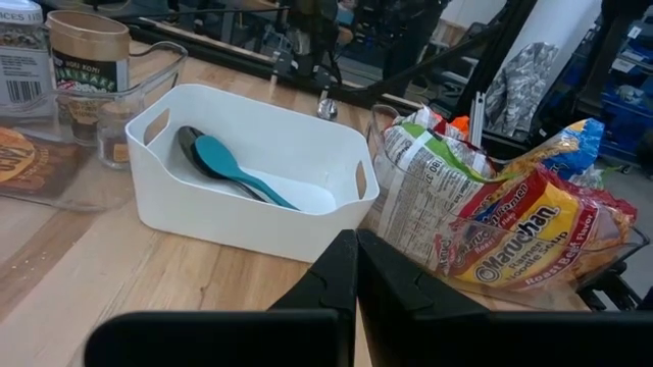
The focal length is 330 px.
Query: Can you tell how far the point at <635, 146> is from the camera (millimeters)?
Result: Around 3807 millimeters.
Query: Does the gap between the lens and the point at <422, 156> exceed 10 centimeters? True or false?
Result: True.
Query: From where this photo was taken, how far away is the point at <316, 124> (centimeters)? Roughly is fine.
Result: The camera is 37 centimeters from the point at <316, 124>.
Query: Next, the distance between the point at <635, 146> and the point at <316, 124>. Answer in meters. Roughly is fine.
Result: 4.99 meters
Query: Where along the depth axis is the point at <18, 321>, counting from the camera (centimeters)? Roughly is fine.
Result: Around 19 centimeters.
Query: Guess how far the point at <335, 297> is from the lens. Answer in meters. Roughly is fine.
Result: Somewhere near 0.06 meters.
